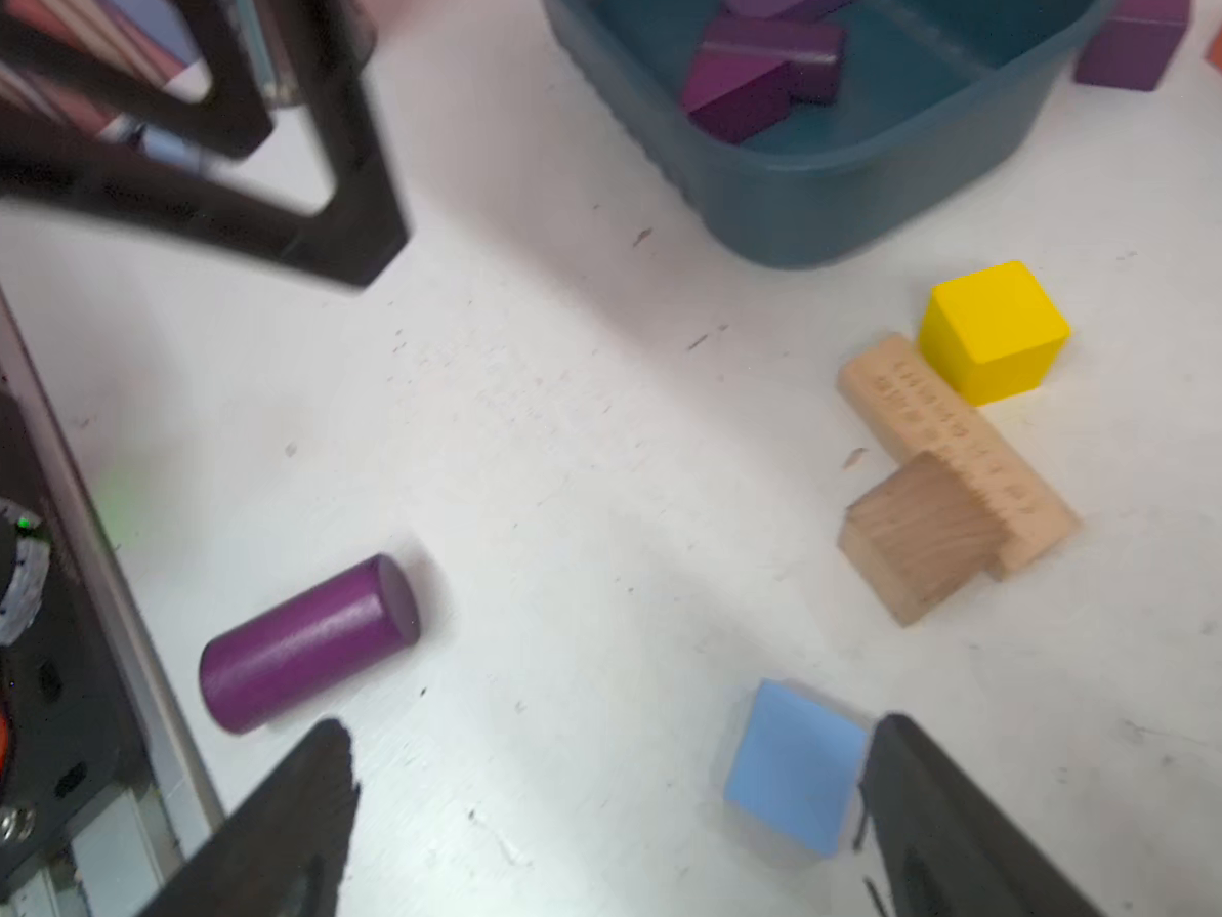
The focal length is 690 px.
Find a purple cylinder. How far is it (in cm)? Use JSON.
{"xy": [350, 619], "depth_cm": 21.6}
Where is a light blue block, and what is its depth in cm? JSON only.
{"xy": [801, 752], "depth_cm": 18.3}
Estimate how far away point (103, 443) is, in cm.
30.5
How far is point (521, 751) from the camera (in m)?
0.210
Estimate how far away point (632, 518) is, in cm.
24.0
